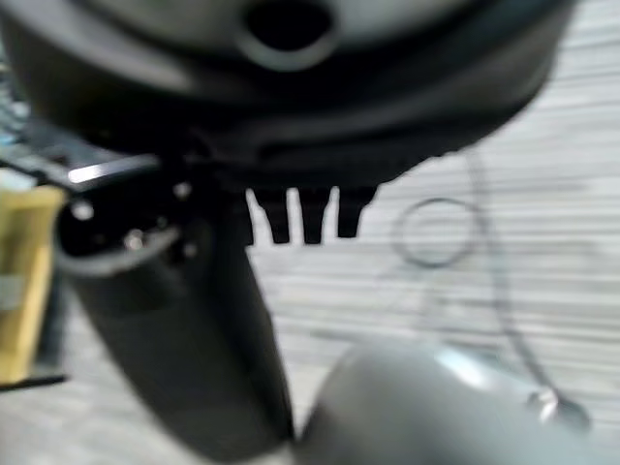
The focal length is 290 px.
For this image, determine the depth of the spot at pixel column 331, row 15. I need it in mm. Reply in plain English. The estimated depth of the spot at pixel column 331, row 15 from the camera is 40 millimetres.
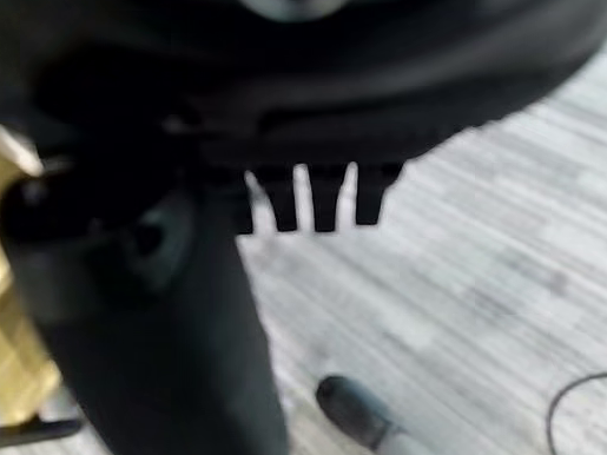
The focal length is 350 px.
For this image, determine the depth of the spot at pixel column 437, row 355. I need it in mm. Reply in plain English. The estimated depth of the spot at pixel column 437, row 355 from the camera is 497 millimetres.
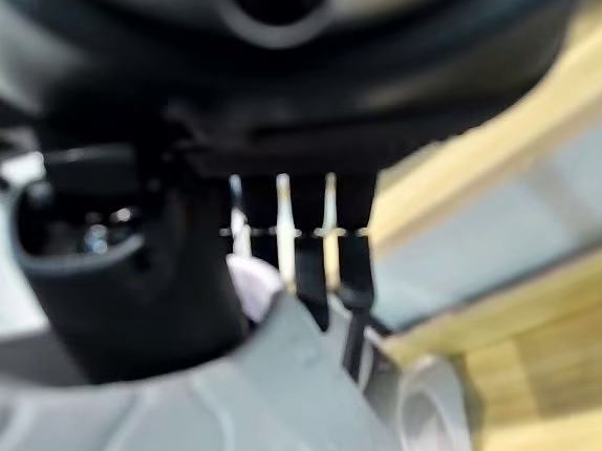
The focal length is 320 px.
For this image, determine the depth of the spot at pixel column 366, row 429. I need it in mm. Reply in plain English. The estimated depth of the spot at pixel column 366, row 429 from the camera is 89 millimetres.
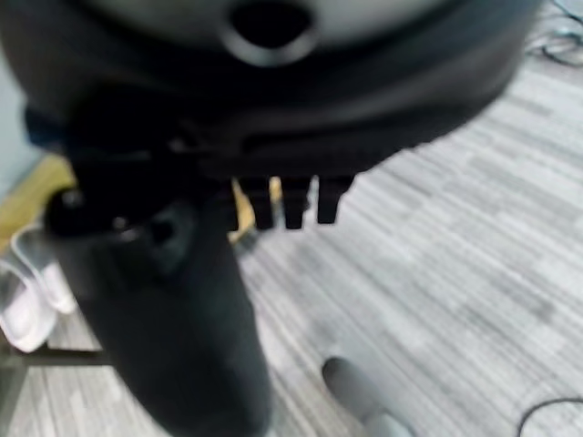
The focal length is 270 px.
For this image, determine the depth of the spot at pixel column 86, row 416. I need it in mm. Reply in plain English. The estimated depth of the spot at pixel column 86, row 416 from the camera is 647 millimetres.
